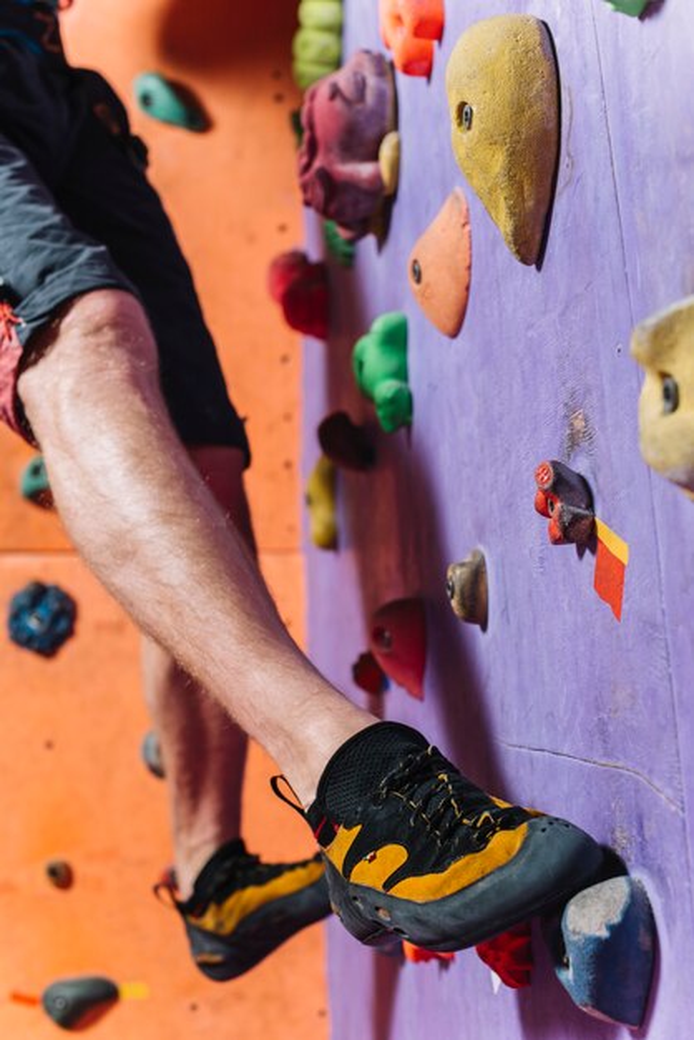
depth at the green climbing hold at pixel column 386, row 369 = 235 centimetres
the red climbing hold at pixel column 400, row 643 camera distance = 220 centimetres
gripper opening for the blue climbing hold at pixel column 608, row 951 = 12 centimetres
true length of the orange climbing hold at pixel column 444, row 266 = 16 centimetres
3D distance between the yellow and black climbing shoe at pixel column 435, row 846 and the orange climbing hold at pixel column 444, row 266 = 69 centimetres
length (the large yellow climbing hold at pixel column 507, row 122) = 22 centimetres
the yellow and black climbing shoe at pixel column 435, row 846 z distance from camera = 164 centimetres
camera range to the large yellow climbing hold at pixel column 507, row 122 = 171 centimetres
